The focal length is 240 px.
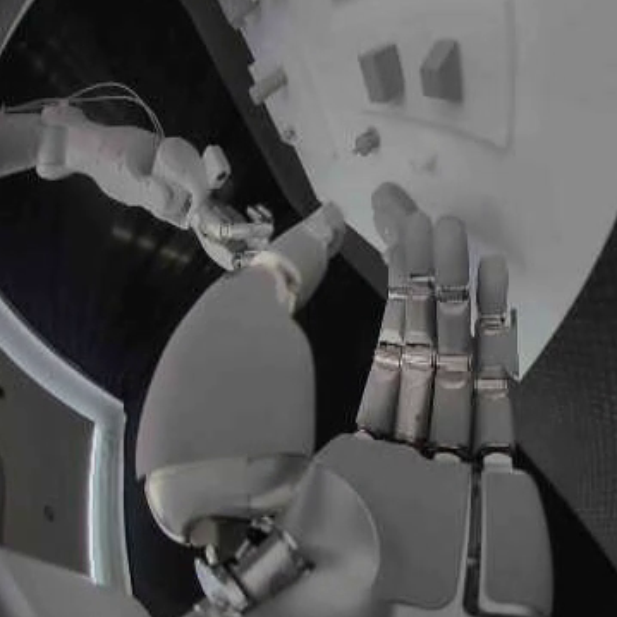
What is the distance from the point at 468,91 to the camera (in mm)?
66

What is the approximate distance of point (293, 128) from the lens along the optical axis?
0.259m

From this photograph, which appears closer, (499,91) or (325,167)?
(499,91)

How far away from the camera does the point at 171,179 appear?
0.305 meters

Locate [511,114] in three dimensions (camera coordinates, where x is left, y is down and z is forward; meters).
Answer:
(-0.079, -0.065, 0.058)

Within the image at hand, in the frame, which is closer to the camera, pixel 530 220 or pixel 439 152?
pixel 530 220

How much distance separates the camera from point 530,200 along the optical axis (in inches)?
2.81

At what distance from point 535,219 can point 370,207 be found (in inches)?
7.23

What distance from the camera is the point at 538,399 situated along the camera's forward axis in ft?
0.442

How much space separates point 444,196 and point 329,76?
118 mm

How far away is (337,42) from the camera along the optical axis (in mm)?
113

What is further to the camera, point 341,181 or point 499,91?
point 341,181

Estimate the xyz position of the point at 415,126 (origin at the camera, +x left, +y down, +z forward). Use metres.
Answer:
(-0.061, -0.089, 0.114)

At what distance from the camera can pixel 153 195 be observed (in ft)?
0.996

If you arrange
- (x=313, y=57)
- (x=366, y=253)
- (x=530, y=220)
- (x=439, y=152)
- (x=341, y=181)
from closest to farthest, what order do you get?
(x=530, y=220)
(x=439, y=152)
(x=313, y=57)
(x=341, y=181)
(x=366, y=253)

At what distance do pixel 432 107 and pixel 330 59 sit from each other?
92 millimetres

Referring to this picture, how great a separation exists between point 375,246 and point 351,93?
187mm

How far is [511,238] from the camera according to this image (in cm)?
9.4

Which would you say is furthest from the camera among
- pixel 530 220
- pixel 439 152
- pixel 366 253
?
pixel 366 253

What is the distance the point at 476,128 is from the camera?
7.3 cm

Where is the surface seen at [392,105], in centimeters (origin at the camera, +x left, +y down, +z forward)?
(-4.6, -9.6, 11.1)

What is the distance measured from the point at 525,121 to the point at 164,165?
0.397 metres

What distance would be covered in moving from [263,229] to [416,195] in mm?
236
